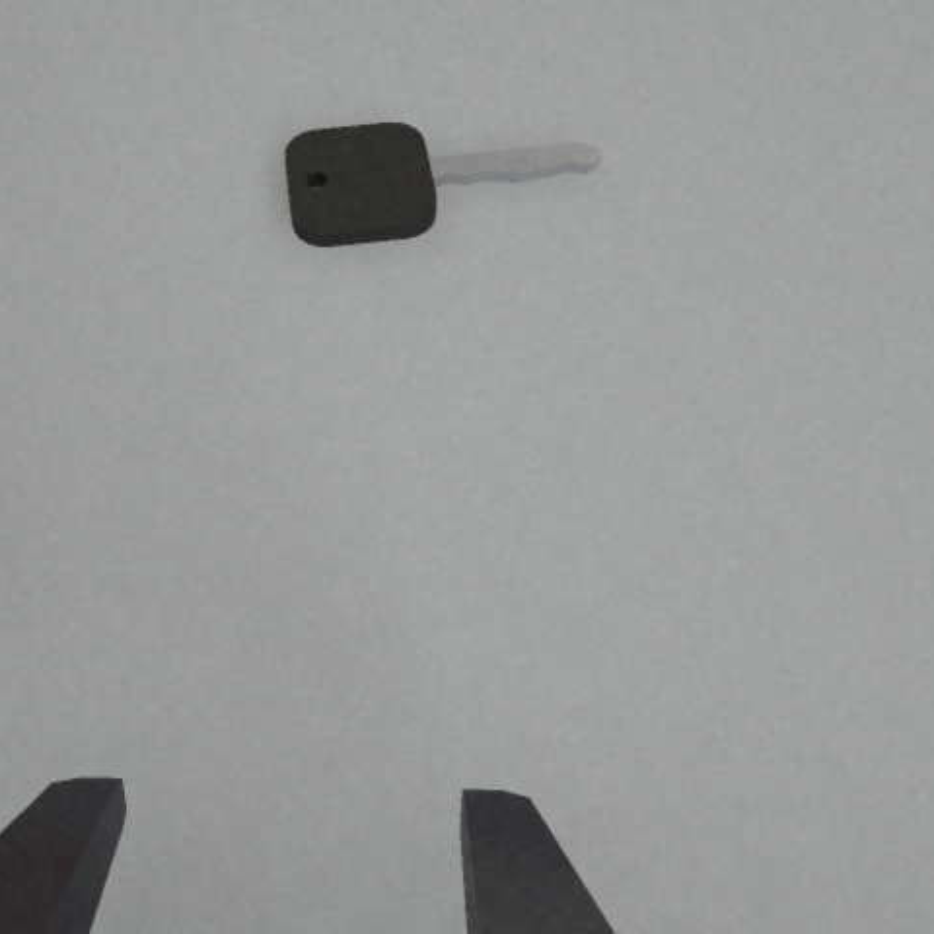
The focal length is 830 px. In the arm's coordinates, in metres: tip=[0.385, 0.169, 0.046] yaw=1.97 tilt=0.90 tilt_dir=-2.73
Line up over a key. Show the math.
Key: at (397, 179)
Spot straight below the gripper: (303, 811)
Error right in the picture ≈ 0.010 m
Error up in the picture ≈ 0.106 m
Picture right, in the arm's axes = (cos(yaw), sin(yaw)) = (cos(1.97), sin(1.97)) = (-0.389, 0.921)
Picture up, in the arm's axes = (-sin(yaw), cos(yaw)) = (-0.921, -0.389)
Move = error right × picture right + error up × picture up = 0.010 × (-0.389, 0.921) + 0.106 × (-0.921, -0.389) = (-0.102, -0.032) m
Target = tip + move = (0.385, 0.169) + (-0.102, -0.032) = (0.283, 0.137) m
Distance to move = √((-0.102)² + (-0.032)²) = 0.107 m
Lined up to begin with (within 0.02 m)? 0.107 ≥ 0.02, so no
